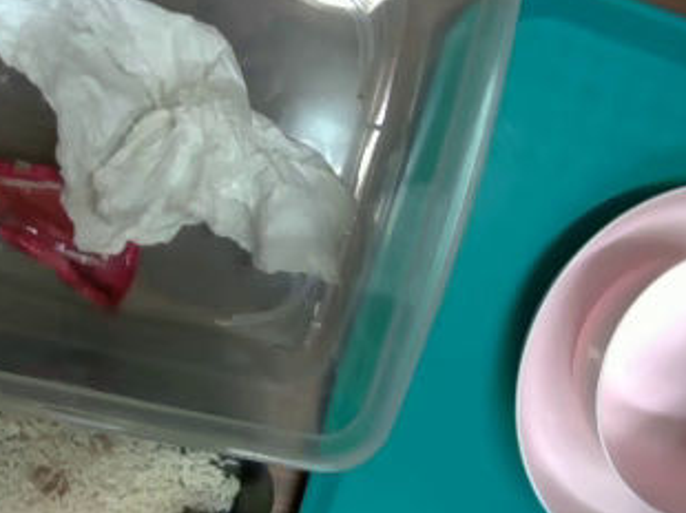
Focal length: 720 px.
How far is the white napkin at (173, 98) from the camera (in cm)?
27.2
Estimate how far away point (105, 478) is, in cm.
31.0
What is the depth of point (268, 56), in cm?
29.7
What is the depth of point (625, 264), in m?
0.324
